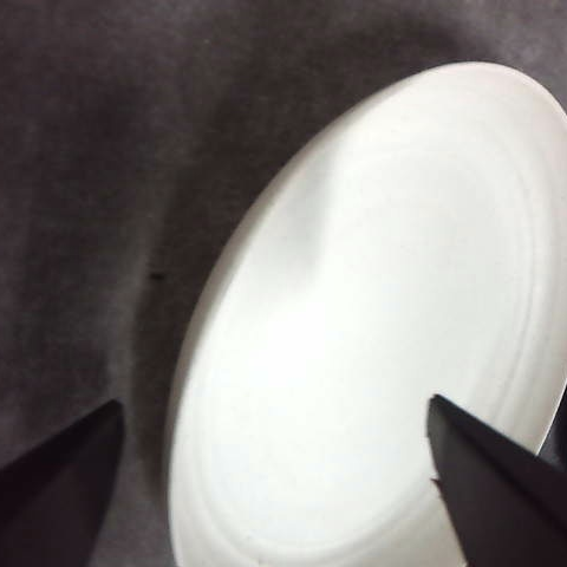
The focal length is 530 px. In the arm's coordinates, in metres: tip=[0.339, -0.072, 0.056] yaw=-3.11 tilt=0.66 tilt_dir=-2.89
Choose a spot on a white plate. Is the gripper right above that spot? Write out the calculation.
White plate: at (397, 297)
Spot straight below the gripper: (211, 371)
Gap right in the picture ~ 0.080 m
Gap up in the picture ~ 0.007 m
Picture right, in the arm's axes = (cos(yaw), sin(yaw)) = (cos(-3.11), sin(-3.11)) = (-1.000, -0.032)
Picture up, in the arm's axes = (-sin(yaw), cos(yaw)) = (0.032, -1.000)
Move = gap right * picture right + gap up * picture up = 0.080 * (-1.000, -0.032) + 0.007 * (0.032, -1.000) = (-0.080, -0.010) m
Goal = tip + move = (0.339, -0.072) + (-0.080, -0.010) = (0.259, -0.082) m
Distance to move = sqrt((-0.080)**2 + (-0.010)**2) = 0.081 m
Lined up (within 0.02 m)? 0.081 >= 0.02, so no
